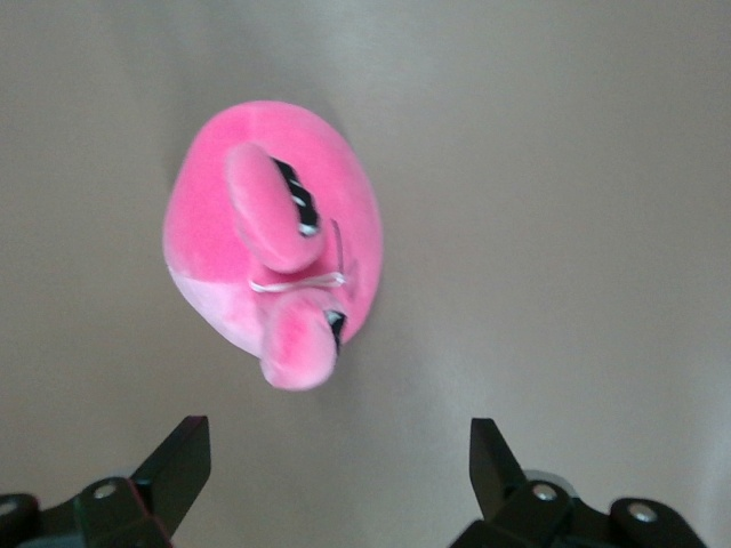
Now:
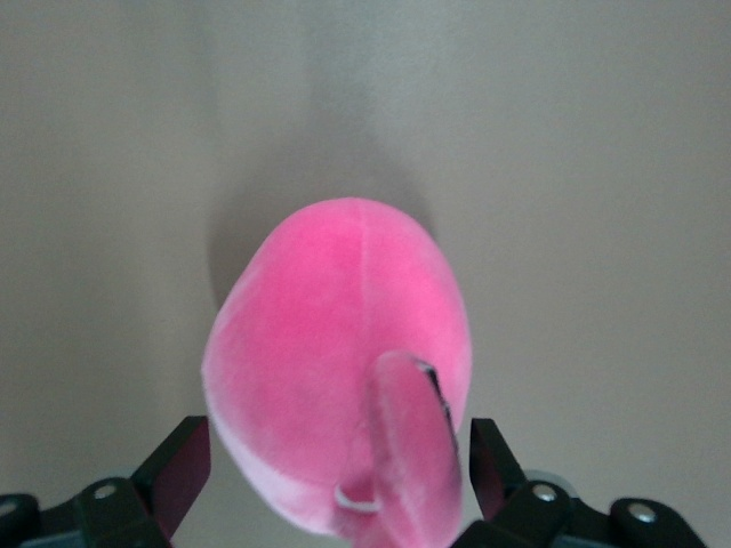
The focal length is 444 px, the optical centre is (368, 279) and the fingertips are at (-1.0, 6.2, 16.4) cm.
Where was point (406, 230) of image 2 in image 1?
[288, 107]
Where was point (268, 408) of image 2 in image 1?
[194, 240]
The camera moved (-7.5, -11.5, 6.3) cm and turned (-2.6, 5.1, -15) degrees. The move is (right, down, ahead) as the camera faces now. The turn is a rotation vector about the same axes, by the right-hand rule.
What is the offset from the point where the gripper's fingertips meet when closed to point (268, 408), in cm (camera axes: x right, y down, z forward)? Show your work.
Same point in image 1: (194, 240)
Lens distortion: small
Without the rotation = (194, 240) rotated by (2.6, -5.1, 15) degrees = (165, 167)
Disparity in y = 167 - 408 = -241 px
Pixels from centre = 167 - 279 = -112 px
Depth = (focal length · move down - pixels from centre · move ahead) / disparity = (444 · (-11.5) - (-112) · 6.3) / (-241) = (-5106 - (-705.6)) / (-241) = -4400.4 / (-241) = 18.3 cm
Right of the camera = (x - centre x) · depth / focal length = (268 - 368) · 18.3 / 444 = -4.1 cm
Down from the camera = (y - centre y) · depth / focal length = (408 - 279) · 18.3 / 444 = 5.3 cm
Offset = (right, down, depth) - fingertips = (-4.1, 5.3, 18.3) - (-1.0, 6.2, 16.4) = (-3.1, -0.9, 1.9) cm
Between the fingers? no
